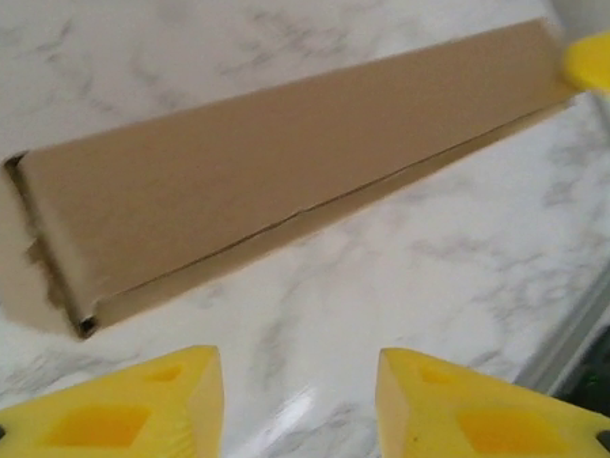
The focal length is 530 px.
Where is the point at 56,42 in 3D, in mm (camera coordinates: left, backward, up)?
(143, -297, 107)

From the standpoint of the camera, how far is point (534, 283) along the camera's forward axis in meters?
0.514

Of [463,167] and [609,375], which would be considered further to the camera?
[609,375]

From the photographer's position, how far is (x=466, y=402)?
7.2cm

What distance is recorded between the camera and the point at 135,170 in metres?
0.147

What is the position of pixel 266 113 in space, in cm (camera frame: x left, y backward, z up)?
(1.3, -17.4, 3.8)

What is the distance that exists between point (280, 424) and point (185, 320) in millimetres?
93

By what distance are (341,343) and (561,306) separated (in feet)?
0.909

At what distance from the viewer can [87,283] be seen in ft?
0.437

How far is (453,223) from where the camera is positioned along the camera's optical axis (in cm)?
46.1

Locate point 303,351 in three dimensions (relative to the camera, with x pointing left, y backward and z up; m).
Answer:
(0.001, -0.359, -0.081)

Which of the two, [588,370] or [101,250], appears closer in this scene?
[101,250]

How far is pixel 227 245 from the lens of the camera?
155 mm

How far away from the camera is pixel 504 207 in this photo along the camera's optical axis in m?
0.507

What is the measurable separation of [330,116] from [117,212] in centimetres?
8.3

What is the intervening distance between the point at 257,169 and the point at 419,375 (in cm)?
10.1

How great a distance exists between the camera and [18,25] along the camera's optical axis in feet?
0.943

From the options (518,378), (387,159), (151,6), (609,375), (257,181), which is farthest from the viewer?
(609,375)

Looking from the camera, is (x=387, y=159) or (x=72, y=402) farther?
(x=387, y=159)

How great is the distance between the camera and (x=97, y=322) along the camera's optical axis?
136mm

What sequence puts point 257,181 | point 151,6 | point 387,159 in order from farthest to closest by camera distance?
point 151,6 > point 387,159 > point 257,181

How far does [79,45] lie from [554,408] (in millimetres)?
315

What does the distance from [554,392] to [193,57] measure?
43.5 centimetres
